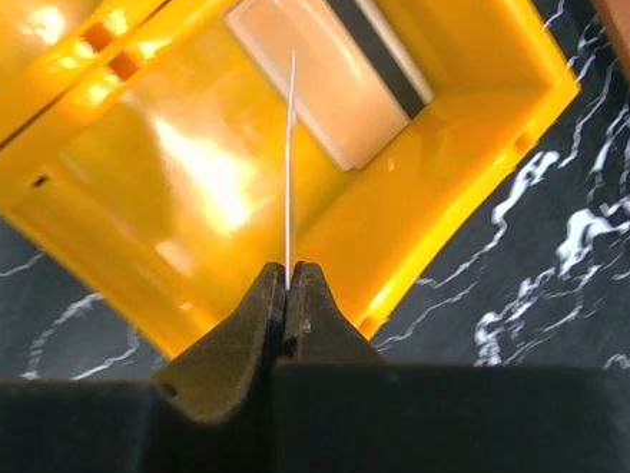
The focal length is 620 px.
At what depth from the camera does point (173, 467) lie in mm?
44

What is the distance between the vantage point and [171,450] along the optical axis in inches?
1.70

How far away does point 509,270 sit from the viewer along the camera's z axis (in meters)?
0.333

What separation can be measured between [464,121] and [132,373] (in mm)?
172

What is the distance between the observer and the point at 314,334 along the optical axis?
9.6 cm

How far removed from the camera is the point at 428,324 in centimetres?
31.7

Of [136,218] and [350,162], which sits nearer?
[136,218]

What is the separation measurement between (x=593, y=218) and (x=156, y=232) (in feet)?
0.800

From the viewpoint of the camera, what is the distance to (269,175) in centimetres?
26.7

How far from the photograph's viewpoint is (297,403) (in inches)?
1.35

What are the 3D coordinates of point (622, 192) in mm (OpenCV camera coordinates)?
(178, -25, 356)

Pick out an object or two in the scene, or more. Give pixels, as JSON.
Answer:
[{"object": "thin card", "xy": [288, 209]}]

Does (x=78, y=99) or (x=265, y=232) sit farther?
(x=265, y=232)

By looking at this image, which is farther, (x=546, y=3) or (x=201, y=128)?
(x=546, y=3)

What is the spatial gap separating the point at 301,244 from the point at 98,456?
0.245 meters

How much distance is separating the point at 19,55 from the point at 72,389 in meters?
0.220

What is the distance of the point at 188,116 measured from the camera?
248 millimetres

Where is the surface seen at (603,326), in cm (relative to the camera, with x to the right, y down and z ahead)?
(17.2, 5.3, 37.0)
